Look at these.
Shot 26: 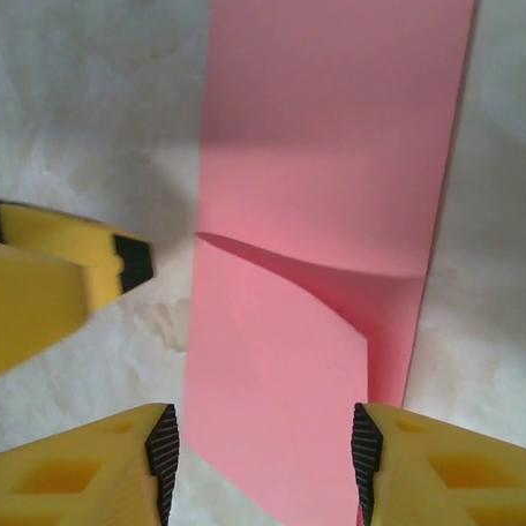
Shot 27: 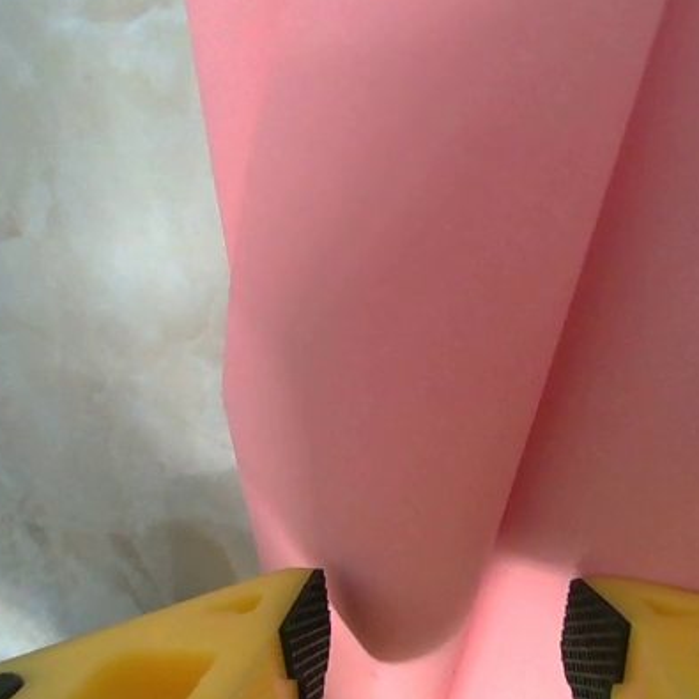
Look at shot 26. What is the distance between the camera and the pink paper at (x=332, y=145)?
~137 mm

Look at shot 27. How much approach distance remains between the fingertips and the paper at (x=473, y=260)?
~10 mm

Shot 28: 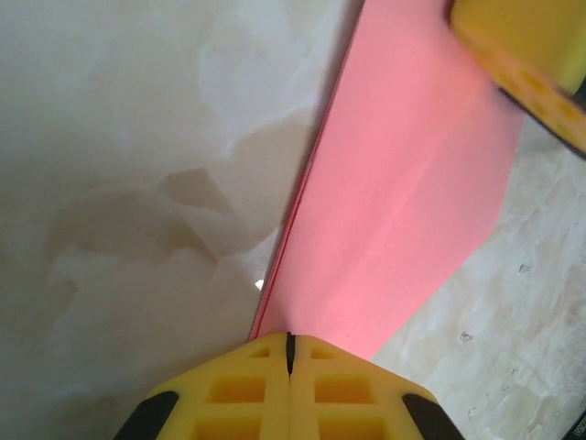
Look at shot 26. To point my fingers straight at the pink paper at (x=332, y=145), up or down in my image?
up

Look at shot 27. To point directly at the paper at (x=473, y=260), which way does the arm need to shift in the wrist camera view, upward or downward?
up

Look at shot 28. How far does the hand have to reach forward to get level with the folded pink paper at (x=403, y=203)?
~33 mm

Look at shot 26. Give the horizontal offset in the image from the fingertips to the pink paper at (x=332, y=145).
21 mm to the right

